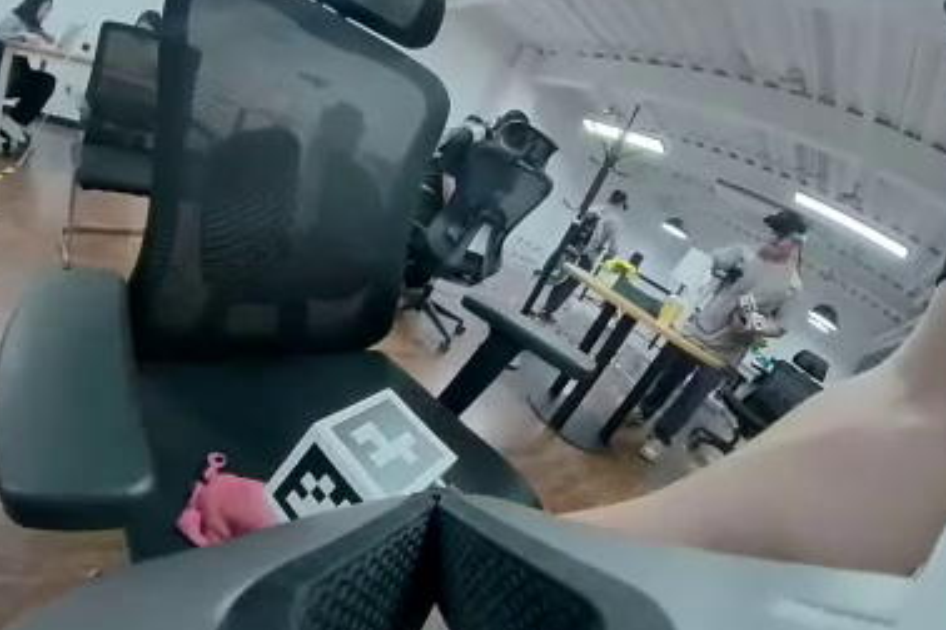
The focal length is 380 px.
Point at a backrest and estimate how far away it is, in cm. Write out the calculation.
Location: (499, 191)
Opposite edges: (440, 274), (519, 155)
Apparent span = sqrt((519 - 440)**2 + (274 - 155)**2) = 143 px
Real span ~ 62.4 cm
Depth = focal length * real span / apparent span = 380 * 62.4 / 143 = 165.8 cm
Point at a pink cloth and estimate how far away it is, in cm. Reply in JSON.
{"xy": [226, 508], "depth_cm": 28.4}
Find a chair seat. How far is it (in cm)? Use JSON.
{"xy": [249, 408], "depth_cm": 45.2}
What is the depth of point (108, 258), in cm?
123.8
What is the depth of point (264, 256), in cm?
49.3
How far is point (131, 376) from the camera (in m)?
0.174
